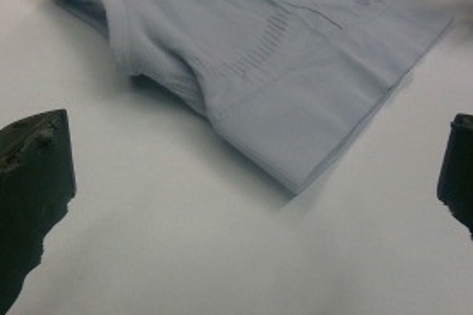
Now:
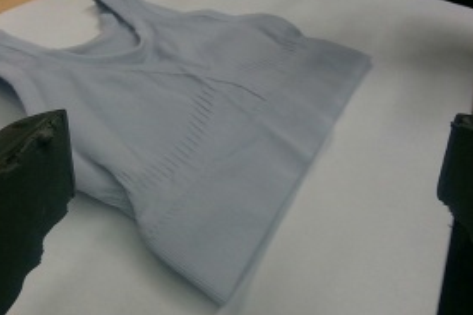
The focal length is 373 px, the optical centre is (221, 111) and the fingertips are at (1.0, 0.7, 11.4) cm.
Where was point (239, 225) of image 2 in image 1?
[313, 128]
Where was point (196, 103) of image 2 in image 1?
[270, 22]
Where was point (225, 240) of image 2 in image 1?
[298, 137]
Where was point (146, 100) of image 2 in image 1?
[219, 13]
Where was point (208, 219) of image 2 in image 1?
[280, 116]
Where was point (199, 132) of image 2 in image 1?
[272, 45]
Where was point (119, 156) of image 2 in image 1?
[191, 46]
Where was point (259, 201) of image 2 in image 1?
[335, 112]
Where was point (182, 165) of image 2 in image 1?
[254, 68]
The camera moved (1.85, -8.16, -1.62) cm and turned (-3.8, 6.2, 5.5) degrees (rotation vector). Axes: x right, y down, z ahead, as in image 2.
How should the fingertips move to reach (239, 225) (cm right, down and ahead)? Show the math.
Same point in image 1: (313, 128)
Lens distortion: small
With the camera's turn undone = (313, 128) rotated by (3.8, -6.2, -5.5) degrees = (271, 96)
Parallax in y = 96 - 225 = -129 px
Pixels from centre = 96 - 111 = -15 px
Depth = (focal length * move down - pixels from centre * move ahead) / parallax = (373 * (-8.16) - (-15) * (-1.62)) / (-129) = (-3043.68 - 24.3) / (-129) = -3067.98 / (-129) = 23.8 cm
Right of the camera = (x - centre x) * depth / focal length = (239 - 221) * 23.8 / 373 = 1.1 cm
Down from the camera = (y - centre y) * depth / focal length = (225 - 111) * 23.8 / 373 = 7.3 cm
From the fingertips = (right, down, depth) - fingertips = (1.1, 7.3, 23.8) - (1.0, 0.7, 11.4) = (0.1, 6.6, 12.4) cm
Would the fingertips close on that exact spot? no
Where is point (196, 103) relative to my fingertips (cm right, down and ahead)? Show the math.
Same point in image 1: (270, 22)
Lens distortion: small
With the camera's turn undone = (270, 22) rotated by (3.8, -6.2, -5.5) degrees = (220, -6)
Parallax in y = -6 - 103 = -109 px
Pixels from centre = -6 - 111 = -117 px
Depth = (focal length * move down - pixels from centre * move ahead) / parallax = (373 * (-8.16) - (-117) * (-1.62)) / (-109) = (-3043.68 - 189.54) / (-109) = -3233.22 / (-109) = 29.7 cm
Right of the camera = (x - centre x) * depth / focal length = (196 - 221) * 29.7 / 373 = -2.0 cm
Down from the camera = (y - centre y) * depth / focal length = (103 - 111) * 29.7 / 373 = -0.6 cm
From the fingertips = (right, down, depth) - fingertips = (-2.0, -0.6, 29.7) - (1.0, 0.7, 11.4) = (-3.0, -1.3, 18.3) cm
Would the fingertips close on that exact spot? no
